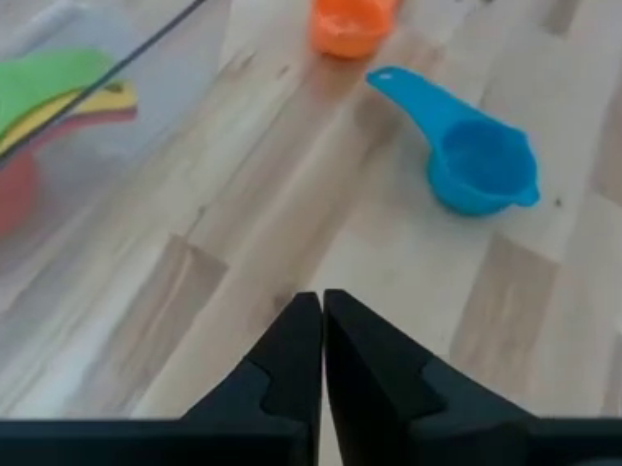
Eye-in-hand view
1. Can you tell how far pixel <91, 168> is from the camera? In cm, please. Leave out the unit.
32.0
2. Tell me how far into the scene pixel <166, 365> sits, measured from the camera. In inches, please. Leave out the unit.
10.8
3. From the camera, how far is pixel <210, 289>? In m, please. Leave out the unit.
0.299
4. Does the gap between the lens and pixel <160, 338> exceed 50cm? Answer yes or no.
no
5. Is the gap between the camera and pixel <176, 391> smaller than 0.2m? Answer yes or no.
no
